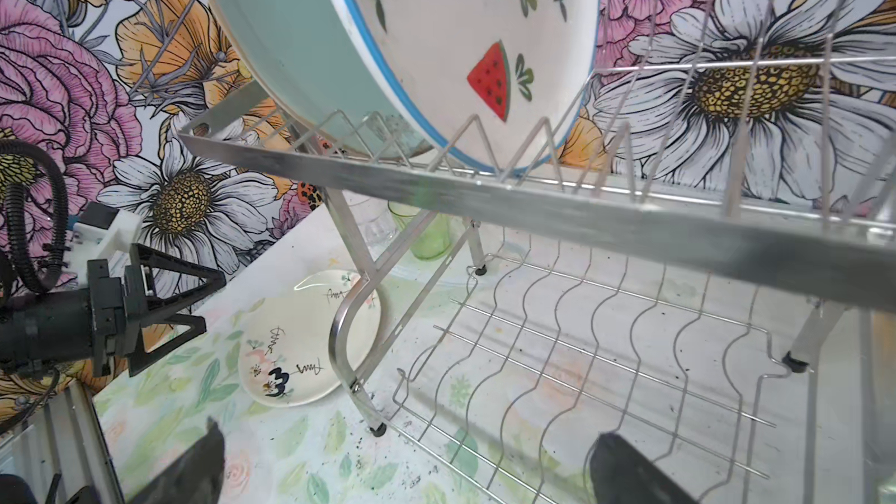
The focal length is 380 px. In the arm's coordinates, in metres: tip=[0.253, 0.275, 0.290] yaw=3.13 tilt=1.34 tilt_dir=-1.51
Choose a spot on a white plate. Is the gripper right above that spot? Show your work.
White plate: pixel (463, 31)
Spot straight below the gripper: below the image
Offset right in the image: about 0.040 m
Offset up in the image: about 0.135 m
Image right, in the arm's axes = (cos(yaw), sin(yaw)) = (cos(3.13), sin(3.13)) = (-1.000, 0.012)
Image up, in the arm's axes = (-sin(yaw), cos(yaw)) = (-0.012, -1.000)
Move = offset right * image right + offset up * image up = 0.040 * (-1.000, 0.012) + 0.135 * (-0.012, -1.000) = (-0.042, -0.135) m
Target = tip + move = (0.253, 0.275) + (-0.042, -0.135) = (0.211, 0.140) m
Distance to move = sqrt((-0.042)^2 + (-0.135)^2) = 0.141 m
Lined up (within 0.02 m)? 0.141 >= 0.02, so no
